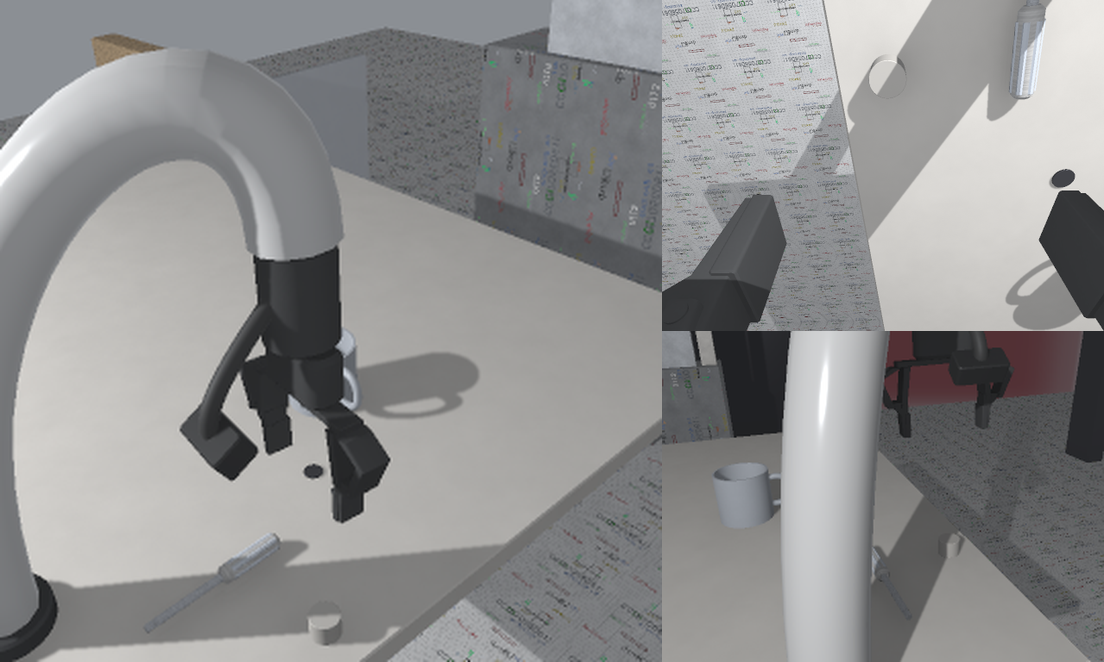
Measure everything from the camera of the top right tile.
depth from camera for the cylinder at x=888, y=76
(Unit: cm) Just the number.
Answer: 22.1
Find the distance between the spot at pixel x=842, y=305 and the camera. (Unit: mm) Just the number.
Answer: 1803
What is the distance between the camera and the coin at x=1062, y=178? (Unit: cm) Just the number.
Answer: 29.1
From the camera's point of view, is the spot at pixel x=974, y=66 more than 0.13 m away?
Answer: yes
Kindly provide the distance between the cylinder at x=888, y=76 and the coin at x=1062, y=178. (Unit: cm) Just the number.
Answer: 20.8
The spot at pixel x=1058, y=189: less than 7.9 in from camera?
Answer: no
